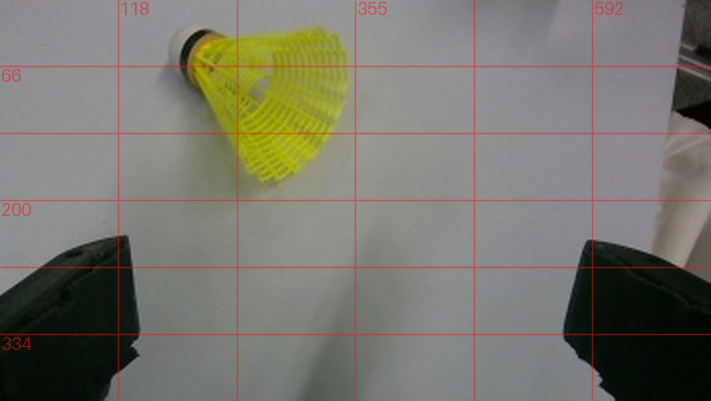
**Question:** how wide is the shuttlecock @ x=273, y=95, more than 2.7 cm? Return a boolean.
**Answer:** True

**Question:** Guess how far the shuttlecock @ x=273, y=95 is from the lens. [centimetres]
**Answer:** 20.5

